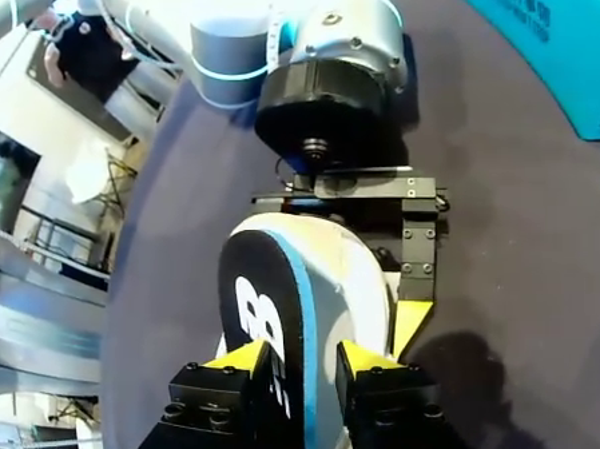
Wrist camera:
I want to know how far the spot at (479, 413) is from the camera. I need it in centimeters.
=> 12.4 centimeters
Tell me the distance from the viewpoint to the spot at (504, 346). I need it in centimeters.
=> 13.5 centimeters
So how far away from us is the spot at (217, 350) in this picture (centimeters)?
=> 23.7 centimeters
